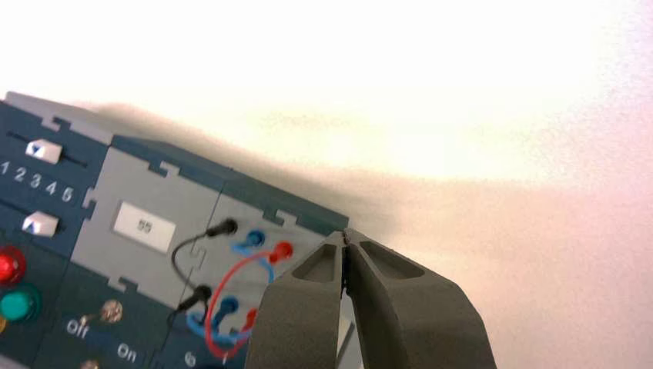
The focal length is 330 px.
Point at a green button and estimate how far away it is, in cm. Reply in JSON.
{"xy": [17, 303], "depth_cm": 26.6}
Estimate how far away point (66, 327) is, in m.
0.270
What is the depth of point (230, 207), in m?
0.255
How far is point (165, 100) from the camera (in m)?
0.345
